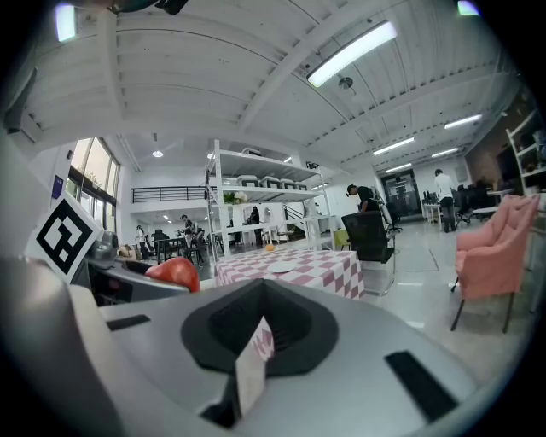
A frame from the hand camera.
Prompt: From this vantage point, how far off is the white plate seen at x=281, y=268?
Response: 0.63 metres.

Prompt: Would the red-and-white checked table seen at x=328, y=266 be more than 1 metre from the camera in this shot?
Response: Nope.

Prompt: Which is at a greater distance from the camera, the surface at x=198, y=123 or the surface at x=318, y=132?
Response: The surface at x=318, y=132.

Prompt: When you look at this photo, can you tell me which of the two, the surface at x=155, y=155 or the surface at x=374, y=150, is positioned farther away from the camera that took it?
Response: The surface at x=155, y=155.

